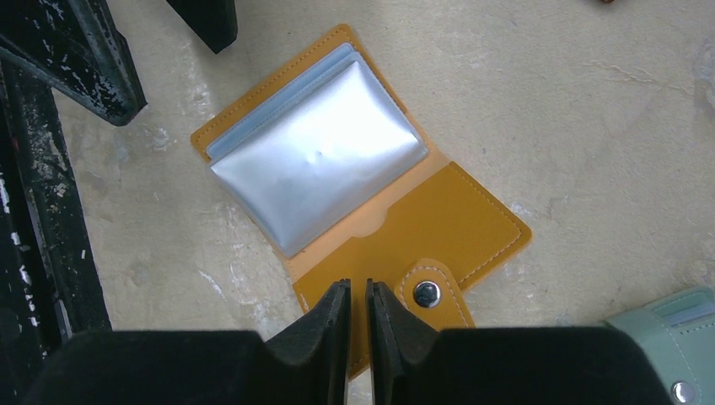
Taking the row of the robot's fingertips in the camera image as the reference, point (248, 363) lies below it.
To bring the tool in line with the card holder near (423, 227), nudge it right.
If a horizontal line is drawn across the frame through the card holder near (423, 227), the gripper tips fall below it.
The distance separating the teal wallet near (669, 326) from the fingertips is 161 millimetres.
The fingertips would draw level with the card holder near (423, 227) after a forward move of 34 millimetres.
